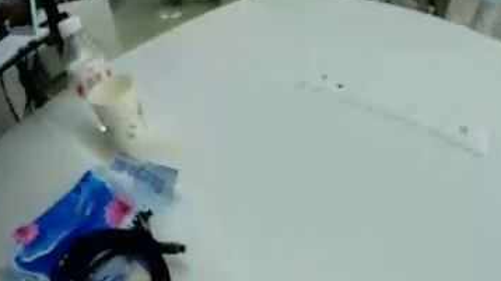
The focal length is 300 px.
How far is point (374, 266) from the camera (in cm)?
21.8
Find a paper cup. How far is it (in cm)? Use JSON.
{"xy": [112, 98], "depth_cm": 34.5}
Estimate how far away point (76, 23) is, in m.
0.333
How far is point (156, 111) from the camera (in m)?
0.450
